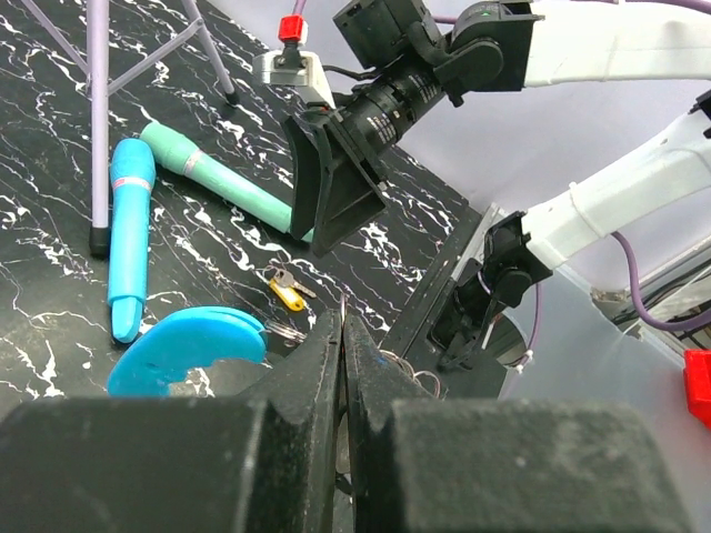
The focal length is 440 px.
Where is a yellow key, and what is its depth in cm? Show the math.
Position in the image: (287, 294)
Opposite edges: (272, 279), (302, 309)
Span in pixels = sqrt((302 - 272)**2 + (309 - 279)**2) = 42 px
True span ~ 4.8 cm
Depth = focal length * true span / span in pixels = 440 * 4.8 / 42 = 50.3 cm
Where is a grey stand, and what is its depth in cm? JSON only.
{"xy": [94, 67], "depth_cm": 37.2}
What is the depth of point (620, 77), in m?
0.361
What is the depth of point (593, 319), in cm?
75.1
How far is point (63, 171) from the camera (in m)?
0.462
